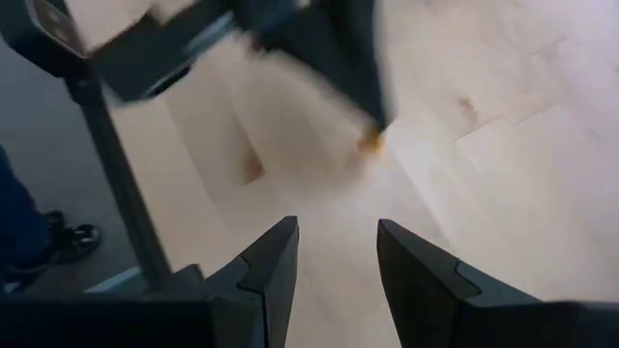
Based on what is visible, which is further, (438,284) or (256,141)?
(256,141)

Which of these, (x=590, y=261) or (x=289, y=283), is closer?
(x=289, y=283)

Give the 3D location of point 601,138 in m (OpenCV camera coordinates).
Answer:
(0.226, -0.030, 0.243)

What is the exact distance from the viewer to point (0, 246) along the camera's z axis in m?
0.659

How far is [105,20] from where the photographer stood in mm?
273

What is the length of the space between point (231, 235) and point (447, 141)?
179 millimetres

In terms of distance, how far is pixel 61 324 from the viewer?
3.5cm

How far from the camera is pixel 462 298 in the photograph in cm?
5.8

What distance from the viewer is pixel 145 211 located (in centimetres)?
23.5

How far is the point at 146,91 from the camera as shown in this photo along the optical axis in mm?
114

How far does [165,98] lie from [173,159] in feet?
0.177

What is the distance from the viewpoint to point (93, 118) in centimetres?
25.4

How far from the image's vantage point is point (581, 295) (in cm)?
21.7

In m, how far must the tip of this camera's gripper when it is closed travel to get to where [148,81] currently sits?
0.088

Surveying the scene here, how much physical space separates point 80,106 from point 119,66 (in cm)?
19.0

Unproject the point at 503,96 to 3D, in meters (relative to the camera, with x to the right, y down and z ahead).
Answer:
(0.156, -0.065, 0.252)

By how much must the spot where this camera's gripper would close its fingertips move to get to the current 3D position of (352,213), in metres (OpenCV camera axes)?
(0.020, 0.008, 0.123)

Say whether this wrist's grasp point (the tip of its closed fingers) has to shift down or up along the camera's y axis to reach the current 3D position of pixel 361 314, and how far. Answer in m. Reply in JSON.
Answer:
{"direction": "down", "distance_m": 0.077}

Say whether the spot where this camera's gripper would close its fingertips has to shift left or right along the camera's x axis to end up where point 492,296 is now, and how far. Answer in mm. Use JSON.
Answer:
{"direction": "right", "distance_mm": 24}

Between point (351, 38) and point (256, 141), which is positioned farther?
point (256, 141)

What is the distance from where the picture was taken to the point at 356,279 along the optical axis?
0.221 meters

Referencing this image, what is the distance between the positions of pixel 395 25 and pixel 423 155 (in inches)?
4.61

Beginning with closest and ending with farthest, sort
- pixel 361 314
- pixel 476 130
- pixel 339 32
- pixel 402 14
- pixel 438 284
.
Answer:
pixel 438 284
pixel 339 32
pixel 361 314
pixel 476 130
pixel 402 14

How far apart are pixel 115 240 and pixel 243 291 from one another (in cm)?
122.6

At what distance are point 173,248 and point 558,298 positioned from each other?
0.900 ft

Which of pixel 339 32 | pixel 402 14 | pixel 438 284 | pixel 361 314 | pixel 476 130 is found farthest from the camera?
pixel 402 14

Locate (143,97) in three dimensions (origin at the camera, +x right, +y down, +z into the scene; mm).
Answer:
(-62, -29, 115)
